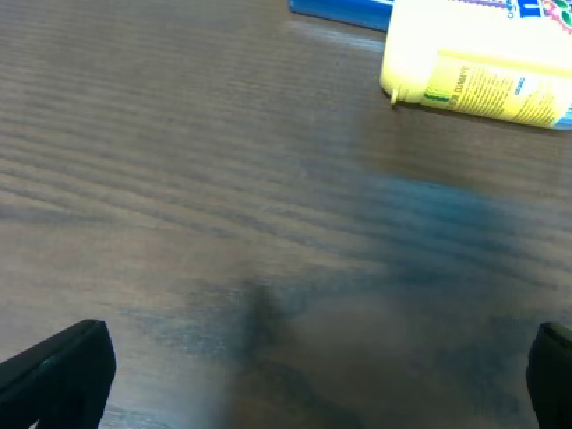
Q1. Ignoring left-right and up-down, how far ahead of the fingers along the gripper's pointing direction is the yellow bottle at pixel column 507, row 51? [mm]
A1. Something like 108 millimetres.

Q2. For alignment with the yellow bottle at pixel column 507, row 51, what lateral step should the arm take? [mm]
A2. Approximately 73 millimetres right.

